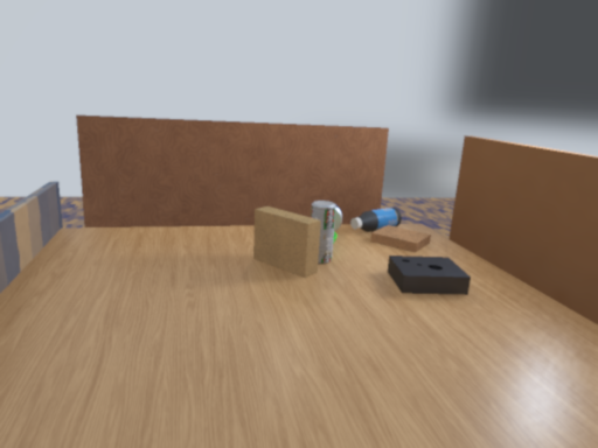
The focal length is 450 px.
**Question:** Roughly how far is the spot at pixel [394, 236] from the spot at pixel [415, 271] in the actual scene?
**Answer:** 275 millimetres.

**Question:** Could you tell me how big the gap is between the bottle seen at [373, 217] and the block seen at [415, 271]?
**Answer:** 262 millimetres.

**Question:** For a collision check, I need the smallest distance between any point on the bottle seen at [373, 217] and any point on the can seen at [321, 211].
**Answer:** 214 millimetres.

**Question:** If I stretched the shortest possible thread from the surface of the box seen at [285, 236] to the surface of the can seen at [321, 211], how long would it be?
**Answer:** 38 millimetres.

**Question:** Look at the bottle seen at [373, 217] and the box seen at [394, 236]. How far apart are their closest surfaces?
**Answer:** 11 millimetres.

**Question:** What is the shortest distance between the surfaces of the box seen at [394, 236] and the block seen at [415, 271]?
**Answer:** 132 millimetres.

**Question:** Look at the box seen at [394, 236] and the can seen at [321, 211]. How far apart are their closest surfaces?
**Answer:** 187 millimetres.

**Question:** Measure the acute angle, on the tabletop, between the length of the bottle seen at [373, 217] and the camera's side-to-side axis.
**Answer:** 36 deg.

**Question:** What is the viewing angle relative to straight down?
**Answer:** 74 deg.

